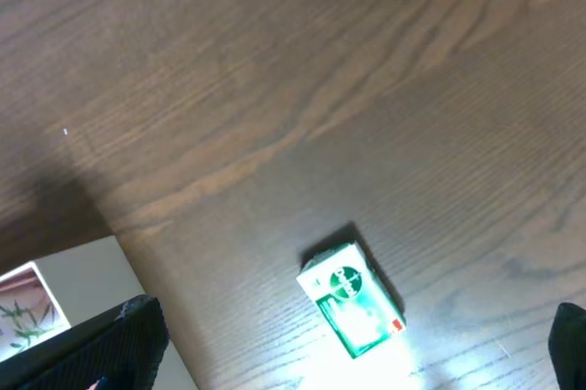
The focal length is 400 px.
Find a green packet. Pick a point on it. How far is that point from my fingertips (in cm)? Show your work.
Where the fingertips would meet: pixel (351, 333), depth ≈ 9.5 cm
Green packet: pixel (340, 282), depth ≈ 32.8 cm
Ahead = object depth - fingertip depth = 32.8 - 9.5 = 23.3 cm
Right of the fingertips ≈ -1.0 cm
Down from the fingertips ≈ 4.4 cm
Total distance = √(ahead² + right² + down²) = √(23.3² + (-1.0)² + 4.4²) = 23.7 cm
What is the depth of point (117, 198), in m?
0.354
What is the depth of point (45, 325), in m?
0.298
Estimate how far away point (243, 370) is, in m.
0.365
